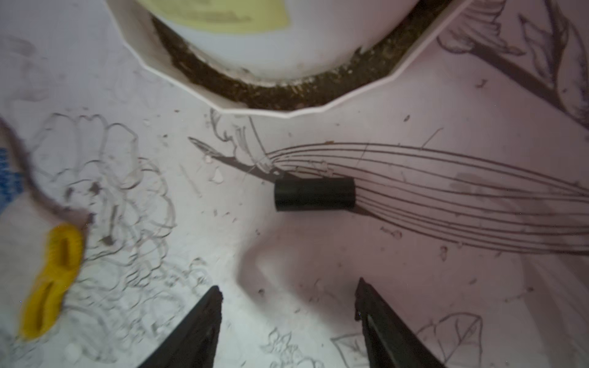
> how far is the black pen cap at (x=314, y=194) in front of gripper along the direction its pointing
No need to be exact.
15 millimetres
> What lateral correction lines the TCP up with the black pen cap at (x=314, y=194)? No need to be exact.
12 millimetres to the right
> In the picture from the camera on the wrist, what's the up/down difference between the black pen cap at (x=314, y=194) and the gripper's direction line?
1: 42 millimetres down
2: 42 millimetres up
2
